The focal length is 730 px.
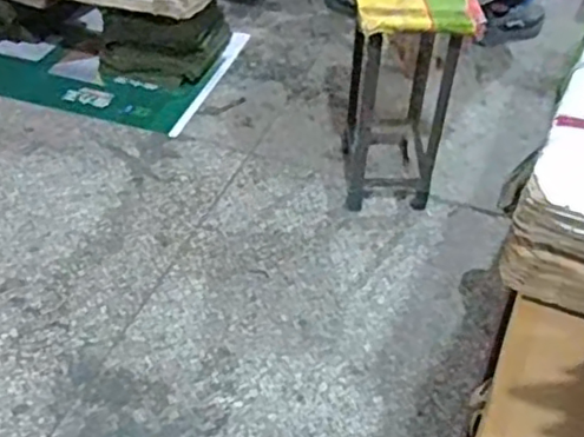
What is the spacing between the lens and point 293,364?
1.48 metres

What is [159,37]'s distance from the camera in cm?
221.1

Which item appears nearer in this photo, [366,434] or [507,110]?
[366,434]

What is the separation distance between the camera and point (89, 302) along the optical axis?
1.59m

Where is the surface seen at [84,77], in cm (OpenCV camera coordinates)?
(-62.6, -42.4, 223.3)

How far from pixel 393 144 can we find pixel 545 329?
54.61 inches

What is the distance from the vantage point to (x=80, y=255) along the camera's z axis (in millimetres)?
1694

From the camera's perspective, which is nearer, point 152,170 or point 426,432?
point 426,432

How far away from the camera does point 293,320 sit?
1.55 metres

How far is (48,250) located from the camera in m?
1.70

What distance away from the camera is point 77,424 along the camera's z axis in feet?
4.47

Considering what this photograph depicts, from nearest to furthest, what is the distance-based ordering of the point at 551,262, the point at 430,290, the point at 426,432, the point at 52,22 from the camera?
the point at 551,262 < the point at 426,432 < the point at 430,290 < the point at 52,22

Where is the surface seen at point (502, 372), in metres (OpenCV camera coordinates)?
(0.178, 0.131, 0.617)

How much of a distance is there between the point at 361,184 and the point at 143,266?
0.59 m

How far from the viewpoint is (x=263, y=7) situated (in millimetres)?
2599

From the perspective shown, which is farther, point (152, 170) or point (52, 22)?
point (52, 22)

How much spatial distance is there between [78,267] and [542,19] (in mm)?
1699

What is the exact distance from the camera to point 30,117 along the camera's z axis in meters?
2.06

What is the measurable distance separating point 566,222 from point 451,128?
1.59 metres

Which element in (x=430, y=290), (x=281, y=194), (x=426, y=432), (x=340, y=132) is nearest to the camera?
(x=426, y=432)

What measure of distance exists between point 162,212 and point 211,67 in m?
0.60

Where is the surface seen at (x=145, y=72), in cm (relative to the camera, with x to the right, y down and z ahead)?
(-43.5, -43.1, 220.7)

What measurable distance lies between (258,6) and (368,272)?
1.30m
